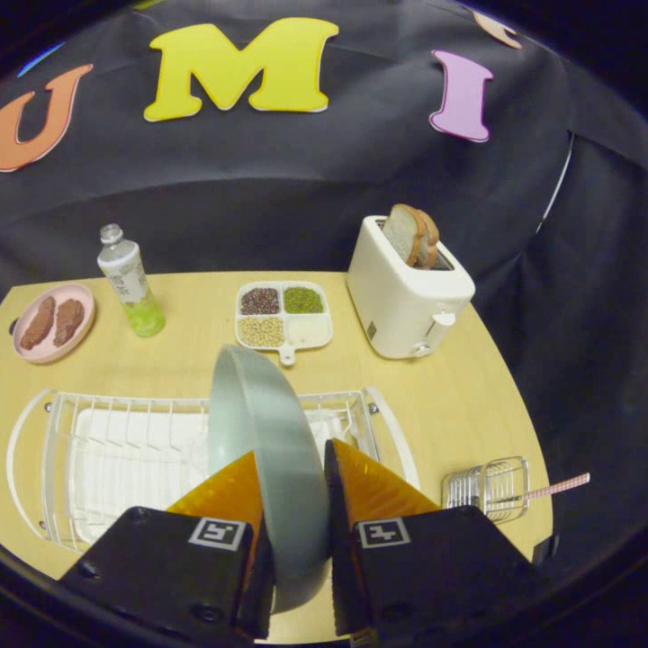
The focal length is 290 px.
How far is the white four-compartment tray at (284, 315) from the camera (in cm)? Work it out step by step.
Real size ~ 16.8 cm
Edge pixels: (235, 323), (331, 323)
Size in pixels = 331 - 235 = 96 px
Distance = focal length * real size / size in pixels = 290 * 16.8 / 96 = 50.8 cm
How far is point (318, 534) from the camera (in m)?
0.074
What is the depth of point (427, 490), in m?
0.318
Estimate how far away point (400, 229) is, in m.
0.422
